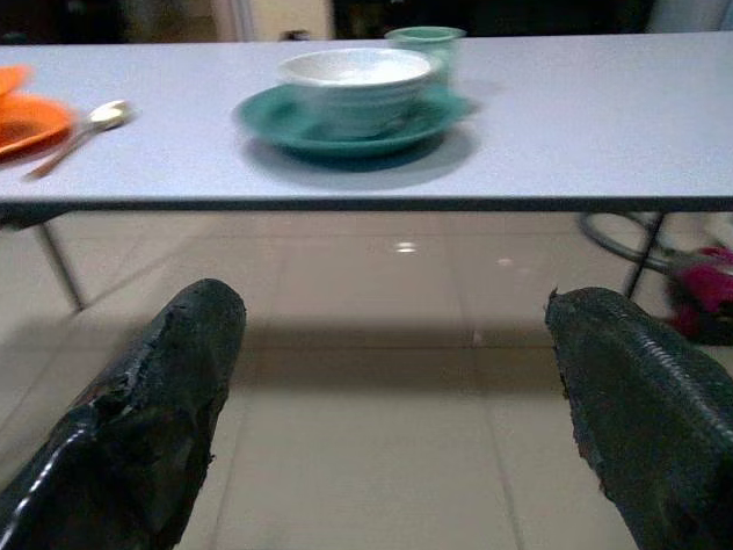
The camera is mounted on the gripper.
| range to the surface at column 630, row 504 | 0.07m |
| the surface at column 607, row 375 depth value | 0.08m |
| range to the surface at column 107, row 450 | 0.06m |
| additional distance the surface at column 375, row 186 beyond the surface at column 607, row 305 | 0.31m |
